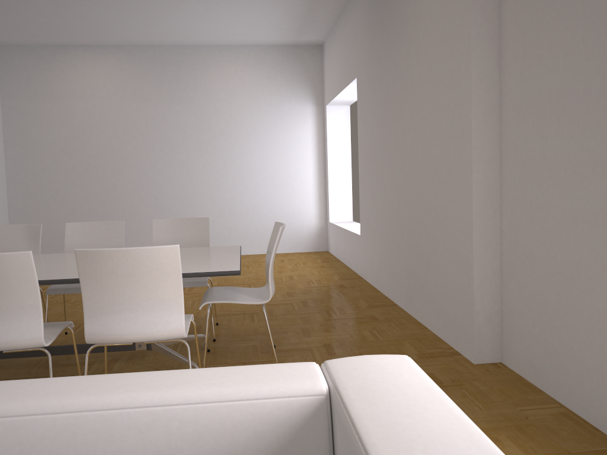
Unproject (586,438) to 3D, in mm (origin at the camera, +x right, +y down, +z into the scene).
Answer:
(1287, 1008, 2389)

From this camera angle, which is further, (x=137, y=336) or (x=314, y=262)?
(x=314, y=262)

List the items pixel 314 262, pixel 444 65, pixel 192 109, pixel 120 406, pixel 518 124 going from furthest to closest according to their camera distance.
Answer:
pixel 192 109 → pixel 314 262 → pixel 444 65 → pixel 518 124 → pixel 120 406

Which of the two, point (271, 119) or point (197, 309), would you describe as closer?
point (197, 309)

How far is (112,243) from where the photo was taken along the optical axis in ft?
14.3

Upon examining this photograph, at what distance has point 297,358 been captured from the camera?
3.60 m

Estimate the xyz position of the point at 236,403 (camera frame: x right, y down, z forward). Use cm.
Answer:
(-11, 31, 88)

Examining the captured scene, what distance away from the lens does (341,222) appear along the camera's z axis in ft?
28.4

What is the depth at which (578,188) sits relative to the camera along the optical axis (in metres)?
2.55

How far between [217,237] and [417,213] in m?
5.10

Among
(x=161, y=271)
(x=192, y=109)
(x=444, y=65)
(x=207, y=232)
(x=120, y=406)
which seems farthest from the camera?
(x=192, y=109)

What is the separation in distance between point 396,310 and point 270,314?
45.9 inches

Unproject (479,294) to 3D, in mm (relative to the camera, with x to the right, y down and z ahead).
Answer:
(1124, 499, 3349)

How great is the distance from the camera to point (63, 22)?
7233mm

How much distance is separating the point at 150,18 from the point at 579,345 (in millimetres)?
6633

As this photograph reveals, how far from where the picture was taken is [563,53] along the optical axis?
2.63m

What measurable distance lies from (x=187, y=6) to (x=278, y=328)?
14.9 ft

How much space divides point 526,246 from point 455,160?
0.80m

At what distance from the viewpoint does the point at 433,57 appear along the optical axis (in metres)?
3.89

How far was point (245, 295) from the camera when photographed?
3.47 m

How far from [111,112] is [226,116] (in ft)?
6.09

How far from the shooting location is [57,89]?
8418 mm
